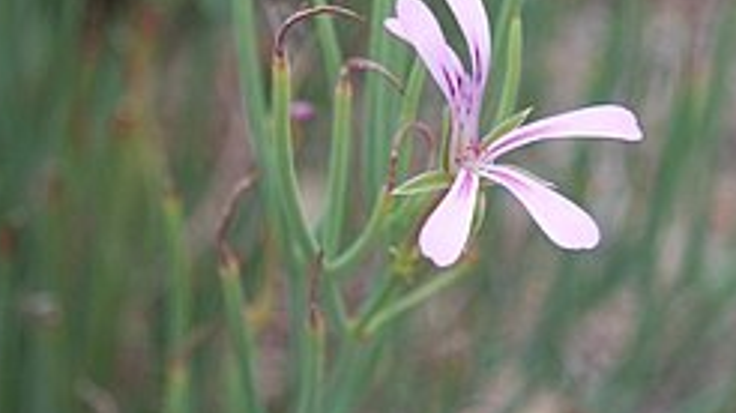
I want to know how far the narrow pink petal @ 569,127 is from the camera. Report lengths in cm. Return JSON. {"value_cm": 40.6}
